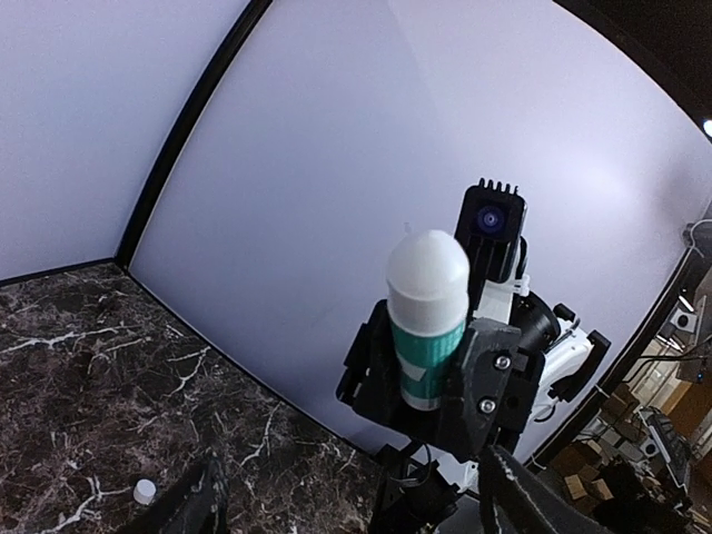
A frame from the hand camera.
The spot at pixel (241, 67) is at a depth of 27.4 inches.
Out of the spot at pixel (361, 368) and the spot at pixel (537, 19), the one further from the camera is the spot at pixel (537, 19).
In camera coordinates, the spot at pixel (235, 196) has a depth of 29.0 inches.
